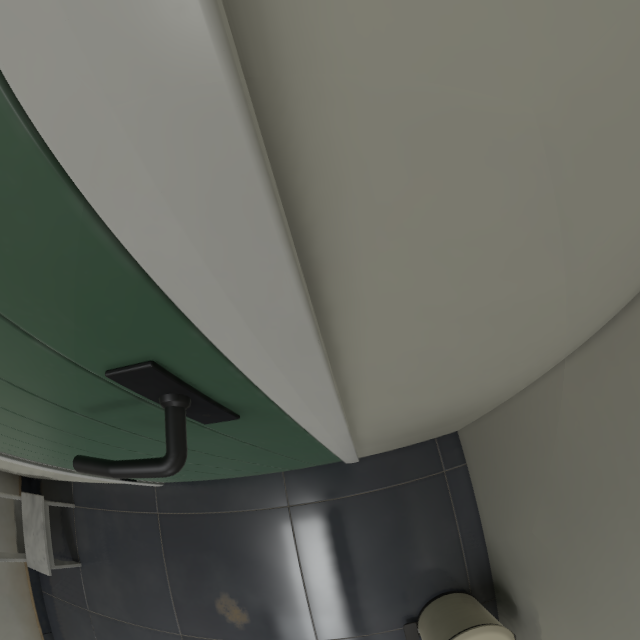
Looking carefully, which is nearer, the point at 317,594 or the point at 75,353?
the point at 75,353

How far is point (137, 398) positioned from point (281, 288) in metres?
0.191

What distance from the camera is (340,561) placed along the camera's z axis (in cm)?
91.0

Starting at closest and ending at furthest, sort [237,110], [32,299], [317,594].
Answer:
[237,110] → [32,299] → [317,594]

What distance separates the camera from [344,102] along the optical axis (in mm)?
68

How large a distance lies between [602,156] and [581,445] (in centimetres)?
54.7

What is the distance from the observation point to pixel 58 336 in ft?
0.423

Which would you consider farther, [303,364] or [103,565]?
[103,565]

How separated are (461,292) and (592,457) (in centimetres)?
50.3

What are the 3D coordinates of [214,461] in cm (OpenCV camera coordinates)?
(-22.5, 30.1, 59.6)

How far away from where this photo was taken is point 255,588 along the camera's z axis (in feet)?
2.880

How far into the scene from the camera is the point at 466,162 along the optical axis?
0.291 ft

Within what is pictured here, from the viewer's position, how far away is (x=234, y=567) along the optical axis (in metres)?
0.928

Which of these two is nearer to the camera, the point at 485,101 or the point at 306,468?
the point at 485,101

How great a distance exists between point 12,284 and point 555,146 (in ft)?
0.754

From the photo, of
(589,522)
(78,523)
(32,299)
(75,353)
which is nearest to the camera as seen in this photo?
(32,299)

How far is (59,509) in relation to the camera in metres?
1.061

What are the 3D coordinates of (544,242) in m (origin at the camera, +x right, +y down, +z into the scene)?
(0.120, -0.041, 0.135)

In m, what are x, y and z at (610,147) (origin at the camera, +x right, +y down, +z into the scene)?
(0.127, -0.075, 0.079)

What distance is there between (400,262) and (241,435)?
0.341m

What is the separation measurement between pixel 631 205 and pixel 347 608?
4.366ft

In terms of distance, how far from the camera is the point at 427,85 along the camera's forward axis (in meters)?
0.064

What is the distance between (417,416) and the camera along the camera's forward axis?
0.504 metres
